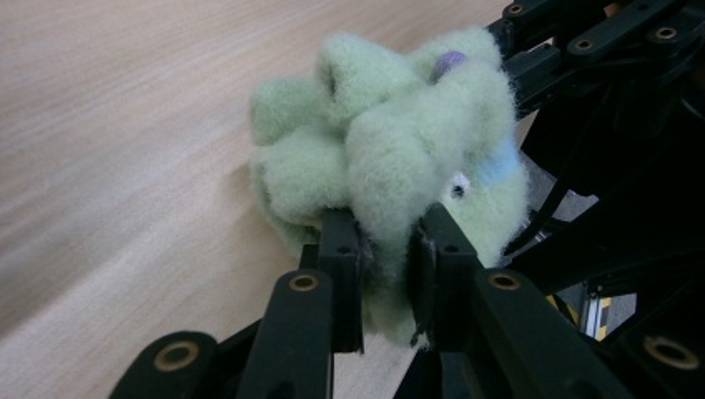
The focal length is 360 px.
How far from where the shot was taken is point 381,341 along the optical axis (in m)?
0.132

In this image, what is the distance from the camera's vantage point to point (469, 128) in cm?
8.8

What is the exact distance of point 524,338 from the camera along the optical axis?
5.2cm

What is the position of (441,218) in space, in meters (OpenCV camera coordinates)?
(0.021, 0.004, 0.084)

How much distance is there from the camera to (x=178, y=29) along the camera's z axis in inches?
5.75

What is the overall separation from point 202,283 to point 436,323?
0.075 m

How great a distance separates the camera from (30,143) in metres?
0.106

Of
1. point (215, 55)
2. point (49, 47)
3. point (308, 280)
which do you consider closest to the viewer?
point (308, 280)

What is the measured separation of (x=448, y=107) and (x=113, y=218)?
0.101 m

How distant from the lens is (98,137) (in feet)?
0.378

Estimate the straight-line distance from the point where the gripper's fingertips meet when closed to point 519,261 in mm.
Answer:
373

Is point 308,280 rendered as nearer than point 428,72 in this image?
Yes

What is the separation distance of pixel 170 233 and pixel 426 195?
3.21 inches

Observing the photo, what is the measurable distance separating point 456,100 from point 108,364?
112 millimetres

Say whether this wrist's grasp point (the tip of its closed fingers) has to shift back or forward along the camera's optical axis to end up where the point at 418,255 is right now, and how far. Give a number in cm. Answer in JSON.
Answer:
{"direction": "back", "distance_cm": 3.0}

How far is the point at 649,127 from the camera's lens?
199mm

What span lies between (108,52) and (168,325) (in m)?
0.099

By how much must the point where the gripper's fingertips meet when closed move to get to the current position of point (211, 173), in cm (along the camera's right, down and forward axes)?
(-6.0, -1.7, 1.5)

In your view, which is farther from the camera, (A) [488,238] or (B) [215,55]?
(B) [215,55]

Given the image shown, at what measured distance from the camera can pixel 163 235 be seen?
0.370 ft

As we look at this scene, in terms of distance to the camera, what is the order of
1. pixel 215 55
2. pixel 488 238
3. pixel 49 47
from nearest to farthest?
pixel 488 238 → pixel 49 47 → pixel 215 55

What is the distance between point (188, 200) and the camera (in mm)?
121

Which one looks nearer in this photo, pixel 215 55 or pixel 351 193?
pixel 351 193

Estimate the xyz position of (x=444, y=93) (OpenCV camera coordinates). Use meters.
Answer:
(0.022, -0.026, 0.087)

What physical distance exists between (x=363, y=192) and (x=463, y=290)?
1.16 inches

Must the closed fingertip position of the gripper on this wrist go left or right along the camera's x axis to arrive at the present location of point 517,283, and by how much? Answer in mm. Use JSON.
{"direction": "right", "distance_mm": 20}

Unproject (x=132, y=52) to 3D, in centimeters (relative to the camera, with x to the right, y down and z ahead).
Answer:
(-8.2, -5.5, 13.3)
